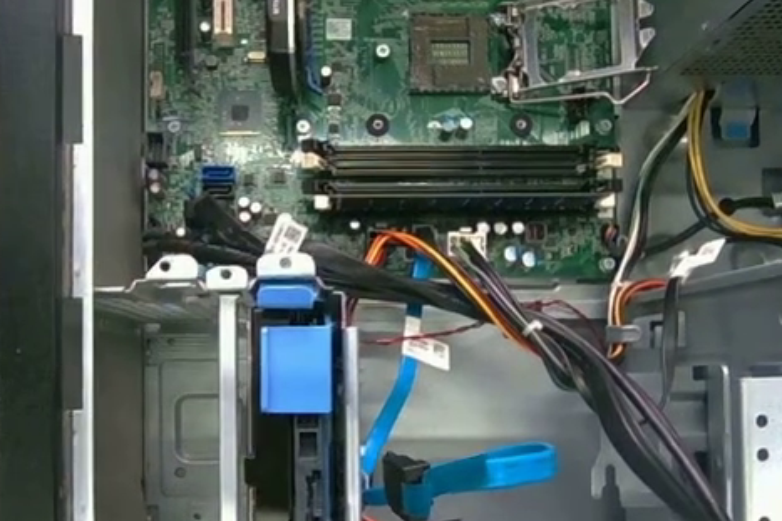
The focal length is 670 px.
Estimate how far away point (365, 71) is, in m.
0.345
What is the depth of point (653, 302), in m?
0.304
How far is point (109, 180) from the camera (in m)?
0.273
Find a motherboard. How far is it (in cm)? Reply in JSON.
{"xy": [354, 86], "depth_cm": 34.5}
